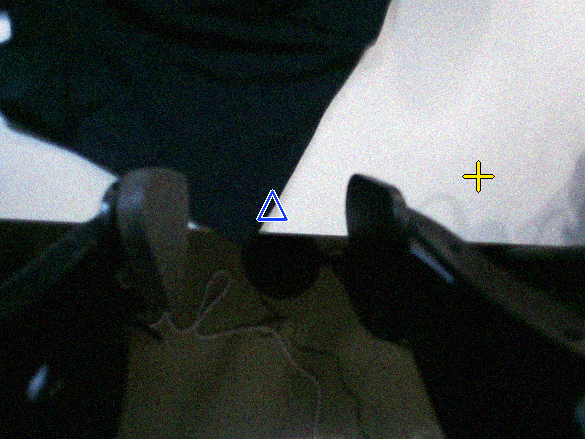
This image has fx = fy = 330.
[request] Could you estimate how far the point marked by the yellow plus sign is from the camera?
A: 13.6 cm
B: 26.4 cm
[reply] B
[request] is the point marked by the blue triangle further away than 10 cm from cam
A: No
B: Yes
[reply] B
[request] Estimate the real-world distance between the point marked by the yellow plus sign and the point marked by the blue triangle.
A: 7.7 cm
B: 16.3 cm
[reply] B
